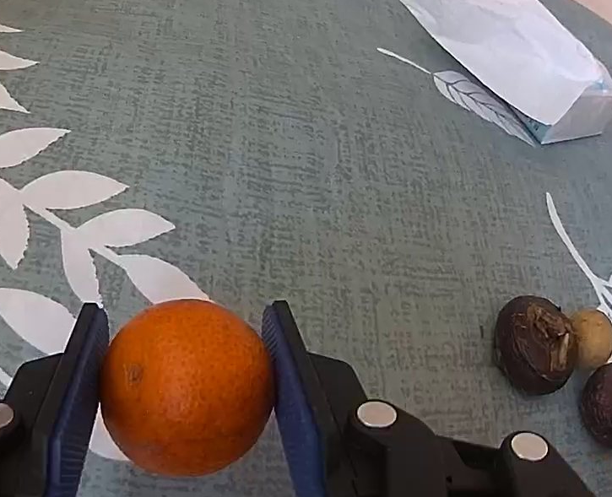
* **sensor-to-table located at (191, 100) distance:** 0.221 m
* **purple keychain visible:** no
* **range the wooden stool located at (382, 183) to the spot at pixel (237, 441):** no wooden stool in this image
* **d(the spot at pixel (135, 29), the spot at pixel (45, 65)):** 0.056 m
